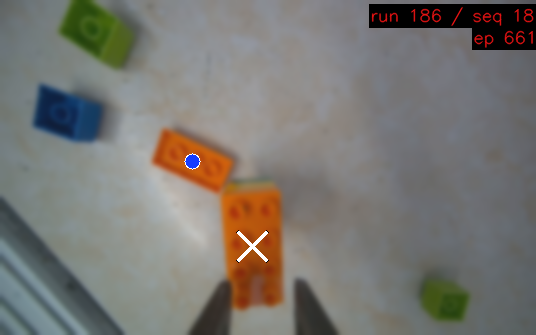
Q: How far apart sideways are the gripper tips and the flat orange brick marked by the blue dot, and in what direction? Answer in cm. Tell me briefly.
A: Just about 6.8cm left.
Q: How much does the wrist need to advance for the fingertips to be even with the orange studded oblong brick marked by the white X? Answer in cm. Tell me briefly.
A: 1.9cm in the pointing direction.
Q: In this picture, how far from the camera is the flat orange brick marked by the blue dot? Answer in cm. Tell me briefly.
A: About 17.4cm from the camera.
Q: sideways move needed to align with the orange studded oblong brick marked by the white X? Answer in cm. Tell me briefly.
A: About 0.7cm left, I think.
